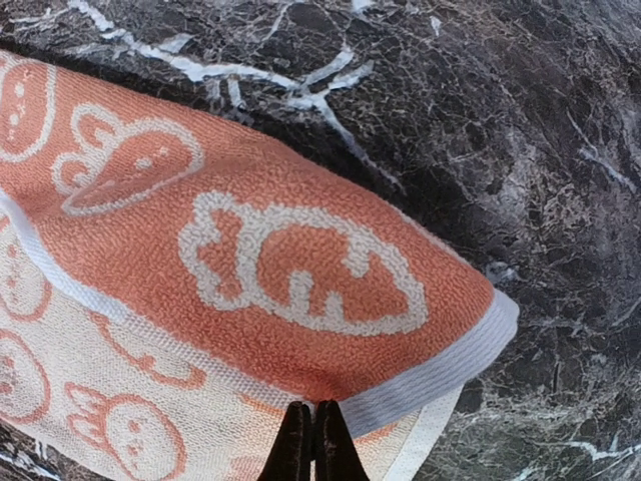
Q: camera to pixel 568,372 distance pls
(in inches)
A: Pixel 568,372 sits about 5.0 inches away.
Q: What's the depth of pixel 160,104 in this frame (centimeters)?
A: 10.5 centimeters from the camera.
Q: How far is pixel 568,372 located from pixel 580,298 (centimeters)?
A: Somewhere around 3.8 centimeters.
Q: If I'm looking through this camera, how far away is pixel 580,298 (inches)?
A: Roughly 4.8 inches.
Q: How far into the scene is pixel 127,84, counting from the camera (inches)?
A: Roughly 4.4 inches.
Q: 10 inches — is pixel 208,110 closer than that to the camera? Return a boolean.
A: True
